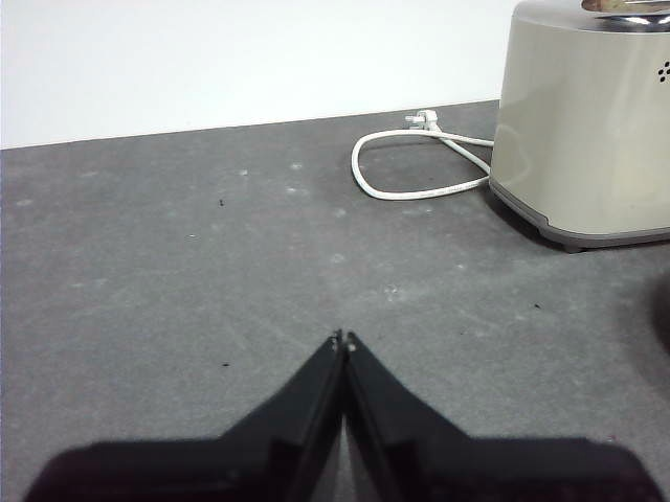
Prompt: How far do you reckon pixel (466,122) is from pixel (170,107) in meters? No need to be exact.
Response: 0.44 meters

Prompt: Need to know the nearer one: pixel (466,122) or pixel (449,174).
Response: pixel (449,174)

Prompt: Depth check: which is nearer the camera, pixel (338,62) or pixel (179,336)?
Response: pixel (179,336)

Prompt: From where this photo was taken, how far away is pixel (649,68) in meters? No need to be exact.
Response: 0.31 meters

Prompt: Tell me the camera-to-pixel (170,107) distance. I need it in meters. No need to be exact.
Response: 0.71 meters

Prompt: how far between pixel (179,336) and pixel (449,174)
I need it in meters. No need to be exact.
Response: 0.36 meters

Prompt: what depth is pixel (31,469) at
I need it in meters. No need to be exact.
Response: 0.24 meters

